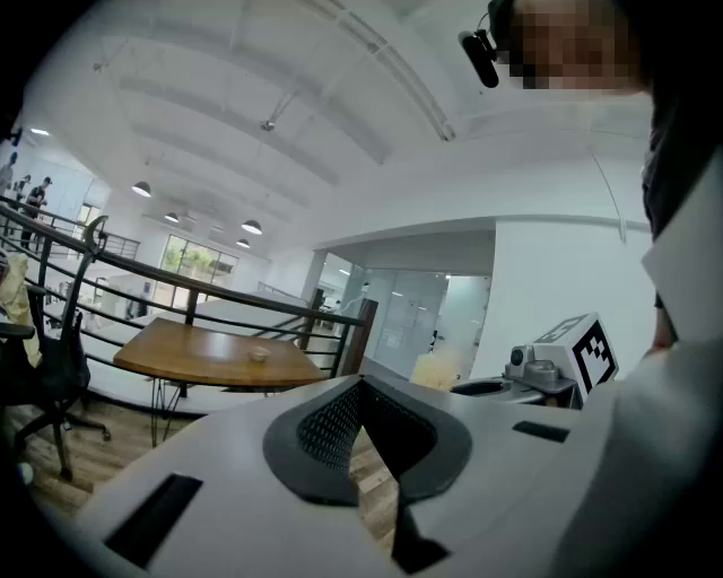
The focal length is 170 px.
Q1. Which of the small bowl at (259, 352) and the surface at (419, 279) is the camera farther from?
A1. the surface at (419, 279)

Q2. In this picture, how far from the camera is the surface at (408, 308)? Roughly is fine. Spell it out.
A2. three hundred seventy-six centimetres

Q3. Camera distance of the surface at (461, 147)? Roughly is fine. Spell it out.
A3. one hundred forty-three centimetres

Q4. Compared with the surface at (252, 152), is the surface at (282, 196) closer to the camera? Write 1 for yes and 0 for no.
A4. 0

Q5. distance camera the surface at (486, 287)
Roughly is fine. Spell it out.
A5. two hundred sixty-seven centimetres

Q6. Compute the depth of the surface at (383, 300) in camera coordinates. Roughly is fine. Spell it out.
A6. four hundred thirty-two centimetres

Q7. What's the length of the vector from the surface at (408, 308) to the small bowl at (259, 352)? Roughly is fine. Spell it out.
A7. three hundred thirty-six centimetres

